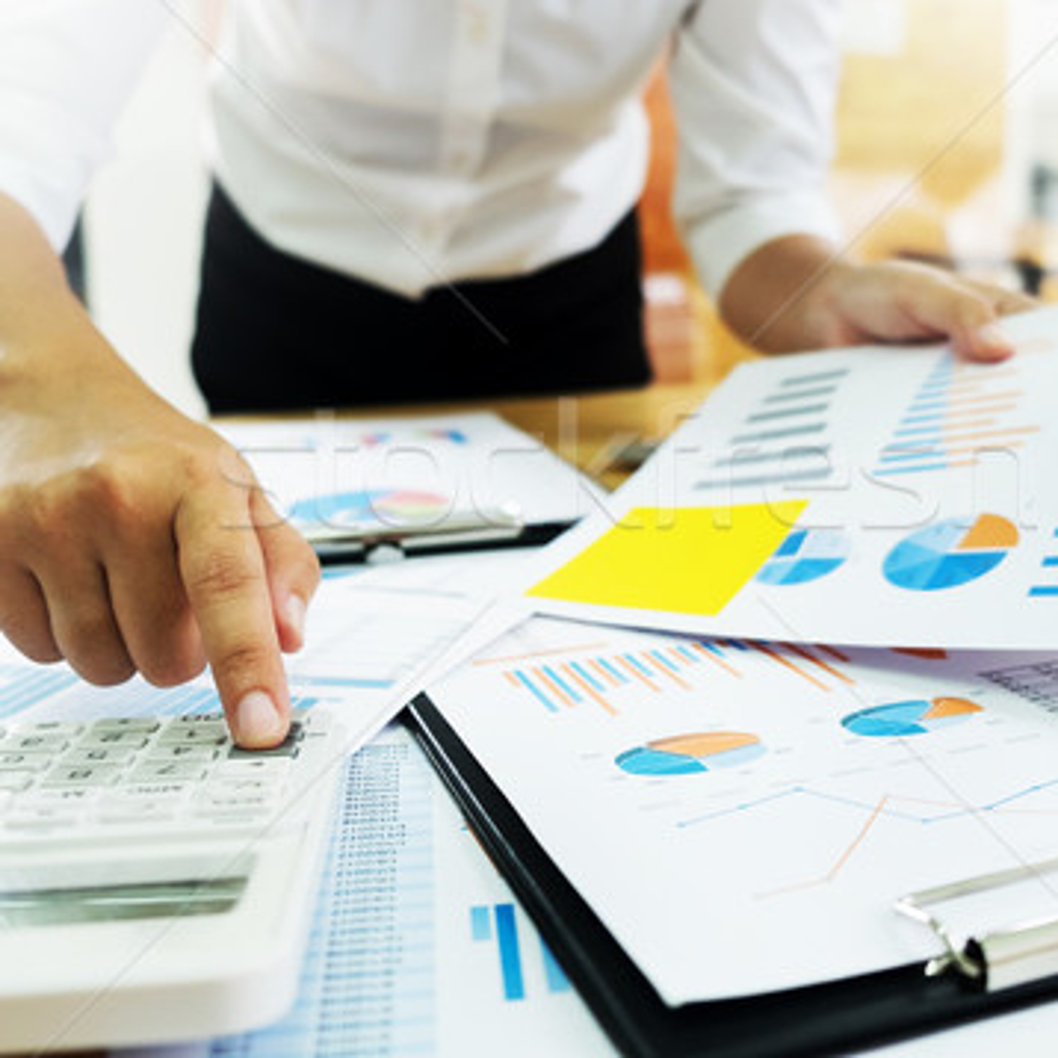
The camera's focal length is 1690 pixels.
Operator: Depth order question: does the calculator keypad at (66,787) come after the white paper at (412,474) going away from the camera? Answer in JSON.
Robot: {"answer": false}
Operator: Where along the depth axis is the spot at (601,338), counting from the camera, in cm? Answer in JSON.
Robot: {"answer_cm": 92.5}
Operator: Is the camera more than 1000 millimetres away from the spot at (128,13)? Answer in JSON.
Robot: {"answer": false}
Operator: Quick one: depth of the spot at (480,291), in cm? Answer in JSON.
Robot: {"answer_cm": 86.2}
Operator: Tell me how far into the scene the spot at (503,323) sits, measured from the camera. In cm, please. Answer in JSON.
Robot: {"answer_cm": 87.5}
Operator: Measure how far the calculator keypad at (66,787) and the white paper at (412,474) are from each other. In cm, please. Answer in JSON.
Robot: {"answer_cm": 29.8}
